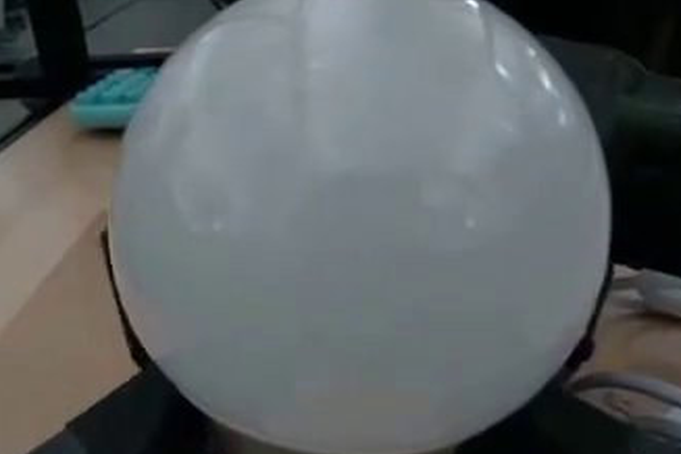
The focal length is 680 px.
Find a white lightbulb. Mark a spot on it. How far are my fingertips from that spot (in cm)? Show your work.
Where the fingertips would meet: at (333, 374), depth ≈ 10.9 cm
White lightbulb: at (361, 217), depth ≈ 6.3 cm
Ahead = object depth − fingertip depth = 6.3 − 10.9 = -4.6 cm
Right of the fingertips ≈ -0.2 cm
Down from the fingertips ≈ -2.2 cm
Total distance = √(ahead² + right² + down²) = √((-4.6)² + (-0.2)² + (-2.2)²) = 5.1 cm
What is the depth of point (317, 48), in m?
0.068
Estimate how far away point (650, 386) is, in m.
0.228
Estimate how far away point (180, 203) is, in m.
0.068
